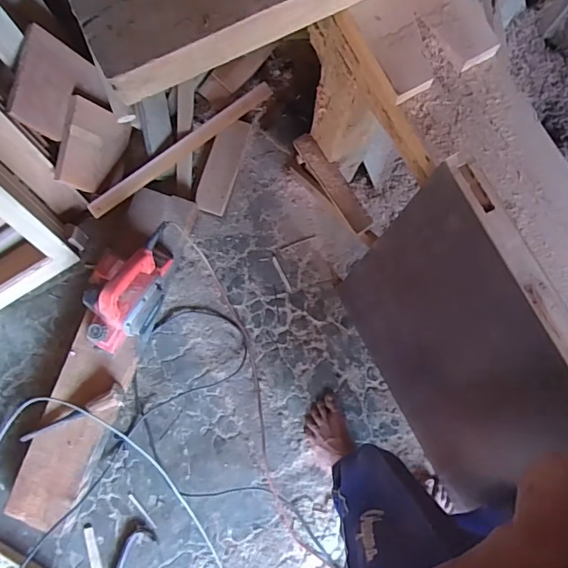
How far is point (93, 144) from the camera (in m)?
1.153
